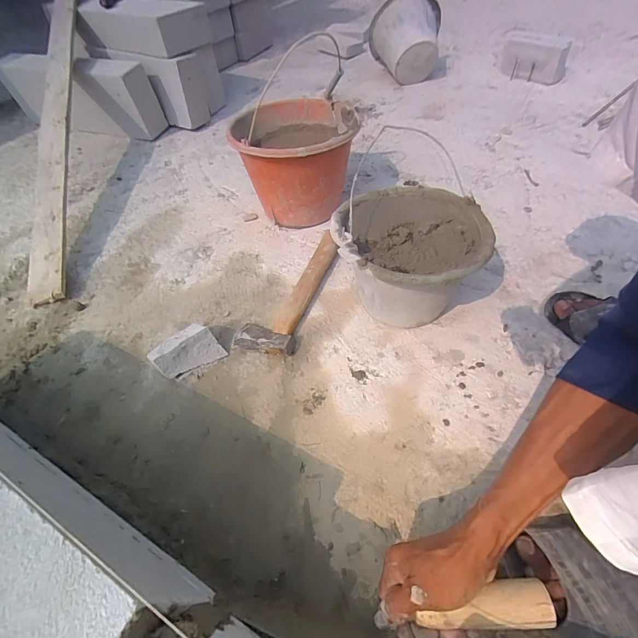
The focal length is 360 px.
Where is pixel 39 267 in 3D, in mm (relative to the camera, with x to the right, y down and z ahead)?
(-632, -117, 812)

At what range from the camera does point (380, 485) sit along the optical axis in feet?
1.579

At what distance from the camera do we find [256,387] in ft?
1.954

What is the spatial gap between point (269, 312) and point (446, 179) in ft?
1.994

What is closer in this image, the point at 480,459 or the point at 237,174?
the point at 480,459

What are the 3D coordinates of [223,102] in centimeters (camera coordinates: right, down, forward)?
(-35.6, -80.8, 134.1)

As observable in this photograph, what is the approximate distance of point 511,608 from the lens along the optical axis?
1.054 ft

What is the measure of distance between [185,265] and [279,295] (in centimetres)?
25.6

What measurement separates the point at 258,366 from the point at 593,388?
1.522 feet

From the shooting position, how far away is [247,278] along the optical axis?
774 millimetres

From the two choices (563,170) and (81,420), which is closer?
(81,420)

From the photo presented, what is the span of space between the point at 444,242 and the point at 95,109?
1.333 metres

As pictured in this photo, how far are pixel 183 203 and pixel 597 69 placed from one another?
1.504 m

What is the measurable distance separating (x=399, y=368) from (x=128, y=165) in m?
1.111

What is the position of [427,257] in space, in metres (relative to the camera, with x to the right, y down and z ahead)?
(0.171, -0.096, 0.566)

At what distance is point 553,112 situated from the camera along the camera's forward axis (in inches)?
43.54

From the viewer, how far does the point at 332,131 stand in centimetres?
87.4

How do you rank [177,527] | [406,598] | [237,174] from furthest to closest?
[237,174]
[177,527]
[406,598]

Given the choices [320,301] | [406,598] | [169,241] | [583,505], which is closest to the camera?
[583,505]

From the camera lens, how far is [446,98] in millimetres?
1210

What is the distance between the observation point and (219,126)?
4.288 feet

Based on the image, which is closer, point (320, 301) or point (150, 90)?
point (320, 301)

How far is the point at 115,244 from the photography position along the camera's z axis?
91.0 centimetres
